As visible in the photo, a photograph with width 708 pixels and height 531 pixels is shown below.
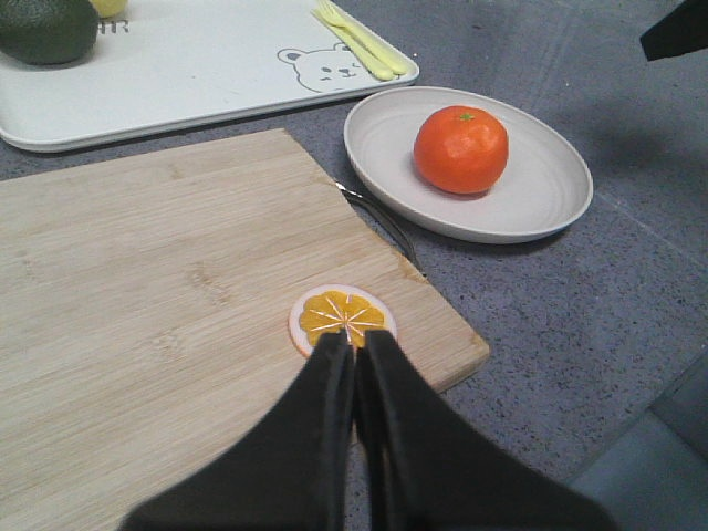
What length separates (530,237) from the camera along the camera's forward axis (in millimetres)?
370

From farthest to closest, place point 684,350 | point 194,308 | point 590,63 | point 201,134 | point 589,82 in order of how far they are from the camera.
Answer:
point 590,63
point 589,82
point 201,134
point 684,350
point 194,308

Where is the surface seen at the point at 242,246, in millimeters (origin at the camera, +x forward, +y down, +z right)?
(327, 3, -68)

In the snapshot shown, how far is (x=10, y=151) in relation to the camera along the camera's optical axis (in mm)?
377

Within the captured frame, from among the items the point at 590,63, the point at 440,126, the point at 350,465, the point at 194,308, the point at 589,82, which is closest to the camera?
the point at 350,465

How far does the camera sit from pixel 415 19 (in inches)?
27.40

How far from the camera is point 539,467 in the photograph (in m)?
0.27

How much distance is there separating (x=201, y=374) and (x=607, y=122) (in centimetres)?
49.1

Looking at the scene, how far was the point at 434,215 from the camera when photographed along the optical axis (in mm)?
400

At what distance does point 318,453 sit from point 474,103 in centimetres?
47.3

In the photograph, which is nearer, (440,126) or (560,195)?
(440,126)

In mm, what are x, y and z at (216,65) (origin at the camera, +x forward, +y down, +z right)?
(507, -163, -129)

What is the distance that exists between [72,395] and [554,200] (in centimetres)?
35.6

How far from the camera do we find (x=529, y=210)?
0.42 m

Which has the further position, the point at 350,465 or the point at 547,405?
the point at 547,405

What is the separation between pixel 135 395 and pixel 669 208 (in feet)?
1.44

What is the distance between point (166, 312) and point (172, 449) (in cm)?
7.6

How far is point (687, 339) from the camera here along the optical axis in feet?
1.16

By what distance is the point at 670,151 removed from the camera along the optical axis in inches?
21.42

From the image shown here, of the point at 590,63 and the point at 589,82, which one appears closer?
the point at 589,82

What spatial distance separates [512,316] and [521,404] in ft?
0.20

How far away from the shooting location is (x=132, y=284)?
295mm

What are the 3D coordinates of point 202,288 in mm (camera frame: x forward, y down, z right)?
(301, 26, -84)
